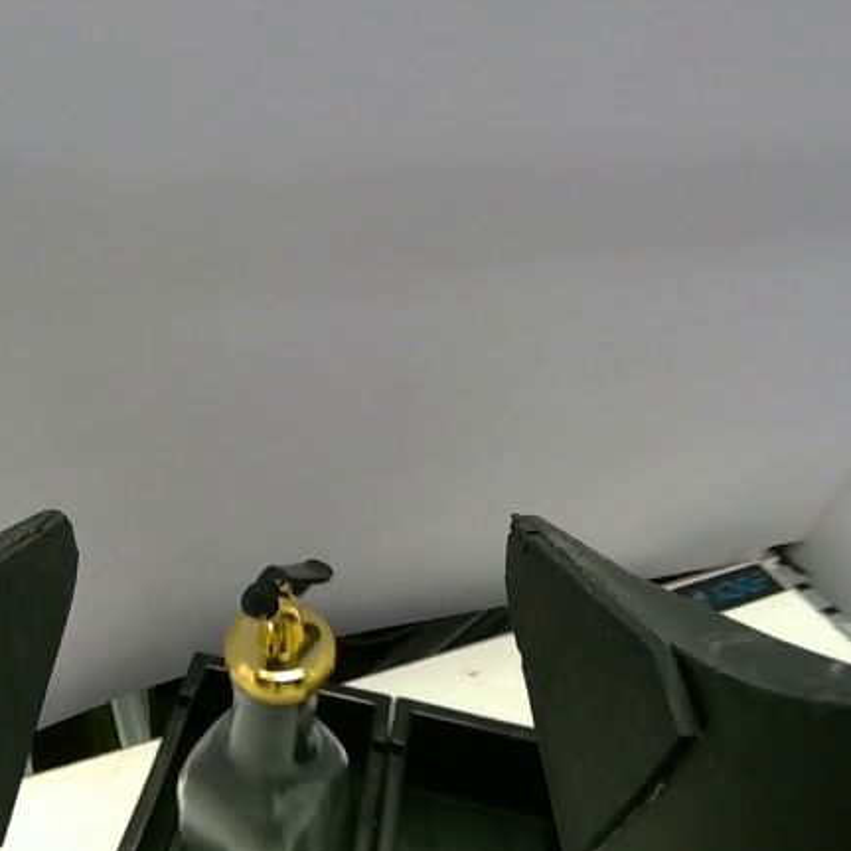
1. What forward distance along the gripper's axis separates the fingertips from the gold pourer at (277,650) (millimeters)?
16 mm
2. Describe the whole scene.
Two dark gripper fingers reach in from the left and right edges of the view. Between them, a bottle with a shiny top stands in one of two black bins on a white surface. A plain grey backdrop fills most of the picture.
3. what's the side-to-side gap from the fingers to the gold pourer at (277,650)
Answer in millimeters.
Left: 6 mm
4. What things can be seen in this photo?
Gripper fingers, a bottle, black bins, a white table, a grey wall
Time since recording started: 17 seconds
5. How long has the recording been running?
17 seconds
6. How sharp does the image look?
Somewhat soft and grainy
